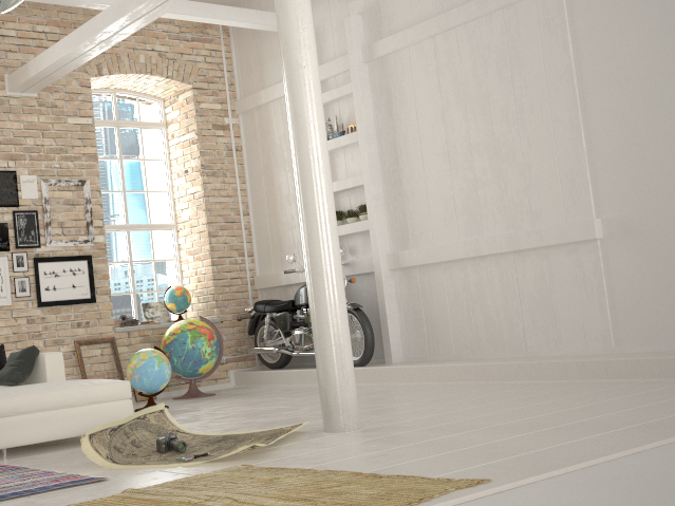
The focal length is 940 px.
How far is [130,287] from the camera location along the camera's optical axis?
11308mm

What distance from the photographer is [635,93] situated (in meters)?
8.25

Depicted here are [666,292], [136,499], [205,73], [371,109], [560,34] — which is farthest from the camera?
[205,73]

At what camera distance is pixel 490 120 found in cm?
924

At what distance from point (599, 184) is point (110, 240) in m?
5.64

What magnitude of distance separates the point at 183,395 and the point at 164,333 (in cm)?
88

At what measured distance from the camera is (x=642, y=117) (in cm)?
820

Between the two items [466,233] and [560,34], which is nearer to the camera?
[560,34]

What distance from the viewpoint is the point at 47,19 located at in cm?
1020

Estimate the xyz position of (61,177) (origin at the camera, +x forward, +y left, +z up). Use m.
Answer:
(10.07, 3.03, 0.83)

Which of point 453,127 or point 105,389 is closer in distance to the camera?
point 105,389

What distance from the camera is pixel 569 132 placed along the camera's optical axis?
28.4 feet

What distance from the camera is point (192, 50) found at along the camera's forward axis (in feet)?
37.9

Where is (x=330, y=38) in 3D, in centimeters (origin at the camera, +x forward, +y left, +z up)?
(1074, 10, 242)

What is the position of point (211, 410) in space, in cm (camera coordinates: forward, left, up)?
(842, 113, -142)

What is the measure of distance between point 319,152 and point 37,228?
476 cm

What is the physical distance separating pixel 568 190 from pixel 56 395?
4828 millimetres

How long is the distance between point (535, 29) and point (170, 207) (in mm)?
5088

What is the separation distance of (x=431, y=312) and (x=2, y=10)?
7182 millimetres

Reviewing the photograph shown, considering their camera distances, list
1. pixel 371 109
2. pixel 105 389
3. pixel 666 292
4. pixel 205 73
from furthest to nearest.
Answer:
pixel 205 73
pixel 371 109
pixel 666 292
pixel 105 389

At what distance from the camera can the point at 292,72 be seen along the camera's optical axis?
6197 mm

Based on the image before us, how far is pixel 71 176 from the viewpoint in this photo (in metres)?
10.2

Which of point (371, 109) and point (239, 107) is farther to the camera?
point (239, 107)
